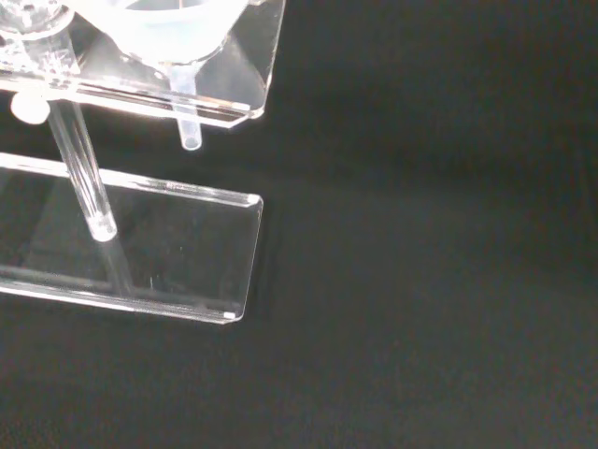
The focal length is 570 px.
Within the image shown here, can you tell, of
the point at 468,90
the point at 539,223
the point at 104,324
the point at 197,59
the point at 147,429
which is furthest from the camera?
the point at 468,90

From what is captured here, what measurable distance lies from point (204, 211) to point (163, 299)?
70mm

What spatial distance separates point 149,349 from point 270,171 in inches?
6.15

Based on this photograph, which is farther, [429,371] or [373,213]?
[373,213]

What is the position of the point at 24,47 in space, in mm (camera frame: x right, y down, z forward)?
(-105, -68, 218)

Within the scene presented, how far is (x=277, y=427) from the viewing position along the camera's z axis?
33.3 centimetres

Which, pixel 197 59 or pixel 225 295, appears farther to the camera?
pixel 225 295

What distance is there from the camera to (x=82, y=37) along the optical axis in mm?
222

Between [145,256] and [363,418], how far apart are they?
0.172 metres

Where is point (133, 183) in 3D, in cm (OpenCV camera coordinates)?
(-11.9, -2.9, 40.4)

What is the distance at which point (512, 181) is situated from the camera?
45.0 centimetres

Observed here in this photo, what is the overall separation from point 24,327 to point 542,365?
0.324m

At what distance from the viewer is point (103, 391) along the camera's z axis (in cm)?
33.1

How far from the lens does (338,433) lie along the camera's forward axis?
335 mm

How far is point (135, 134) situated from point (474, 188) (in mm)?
261

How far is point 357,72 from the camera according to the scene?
49.2cm

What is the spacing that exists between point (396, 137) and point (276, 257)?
0.150m

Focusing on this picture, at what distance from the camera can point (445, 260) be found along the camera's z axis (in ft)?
1.328

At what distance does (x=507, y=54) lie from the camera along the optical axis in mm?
527

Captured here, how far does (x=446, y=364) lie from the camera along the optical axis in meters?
0.365

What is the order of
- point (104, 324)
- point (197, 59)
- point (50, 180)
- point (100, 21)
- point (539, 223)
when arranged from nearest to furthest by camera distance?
point (100, 21) → point (197, 59) → point (104, 324) → point (50, 180) → point (539, 223)

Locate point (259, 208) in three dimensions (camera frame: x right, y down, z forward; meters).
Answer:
(-0.030, -0.012, 0.406)

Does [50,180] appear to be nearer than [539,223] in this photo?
Yes
